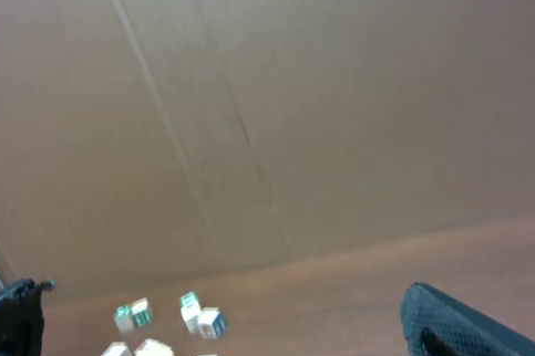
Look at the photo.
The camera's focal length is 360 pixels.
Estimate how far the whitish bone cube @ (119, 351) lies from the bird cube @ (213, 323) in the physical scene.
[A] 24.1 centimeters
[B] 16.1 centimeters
B
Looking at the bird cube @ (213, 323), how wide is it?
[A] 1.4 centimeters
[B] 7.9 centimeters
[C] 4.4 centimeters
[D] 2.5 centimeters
C
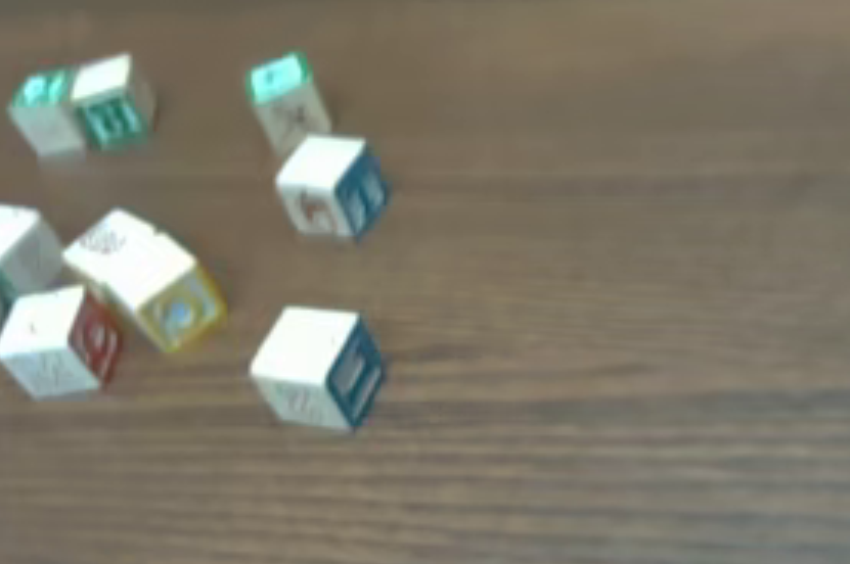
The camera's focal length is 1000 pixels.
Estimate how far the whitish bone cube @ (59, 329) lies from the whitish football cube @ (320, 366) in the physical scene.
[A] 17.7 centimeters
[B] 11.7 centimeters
B
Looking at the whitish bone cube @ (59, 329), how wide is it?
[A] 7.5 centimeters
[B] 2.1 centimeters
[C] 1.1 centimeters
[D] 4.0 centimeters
D
